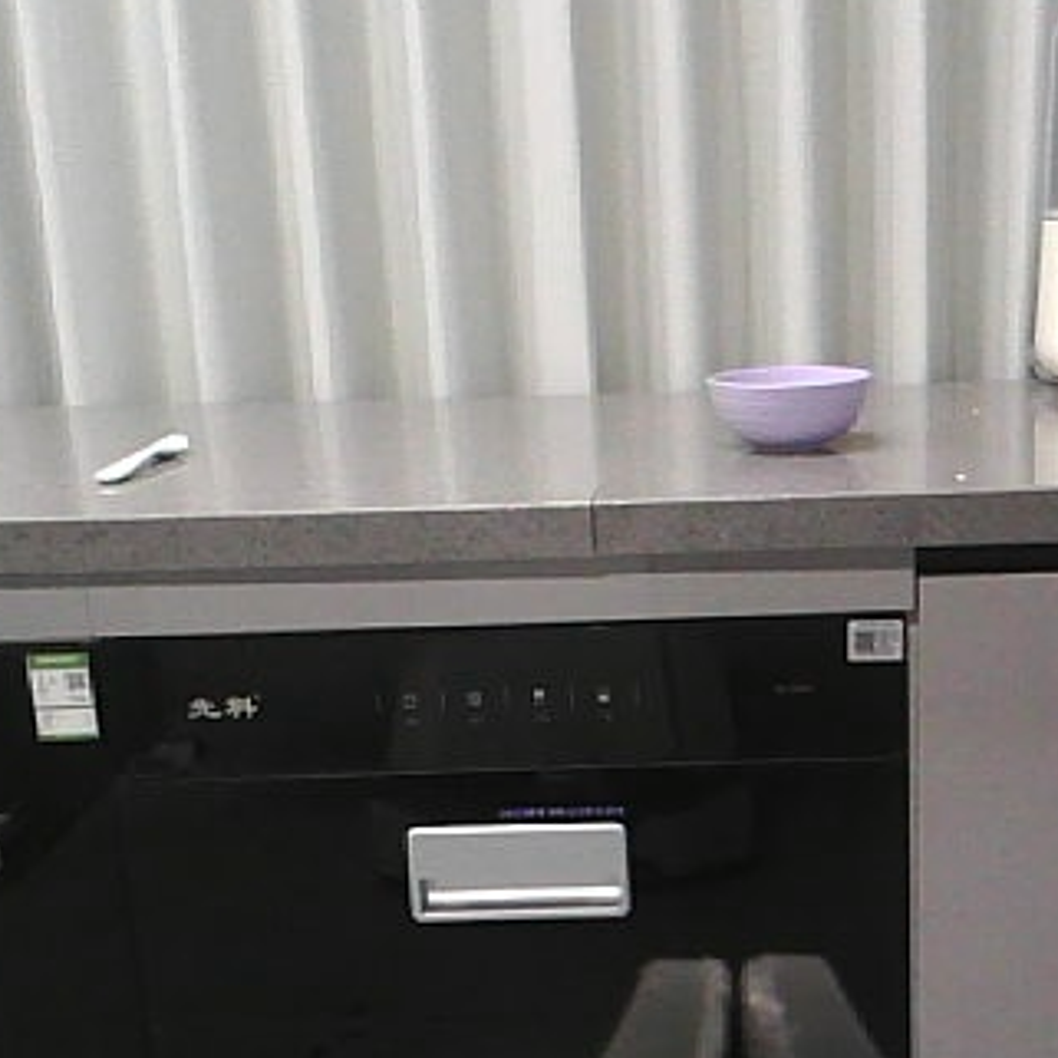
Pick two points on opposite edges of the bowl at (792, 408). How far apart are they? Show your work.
Actual size ≈ 11.5 cm
Endpoints: (713, 408), (858, 408)
Size in pixels = 858 − 713 = 145 px
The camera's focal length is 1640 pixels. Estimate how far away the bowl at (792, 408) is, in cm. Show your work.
Distance from the camera = focal length × actual size / size in pixels = 1640 × 11.5 / 145 = 130.1 cm
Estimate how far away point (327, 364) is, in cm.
175.6
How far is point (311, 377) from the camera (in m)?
1.780
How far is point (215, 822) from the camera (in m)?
1.224
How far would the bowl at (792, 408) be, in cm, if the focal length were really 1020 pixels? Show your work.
Distance from the camera = focal length × actual size / size in pixels = 1020 × 11.5 / 145 = 80.9 cm
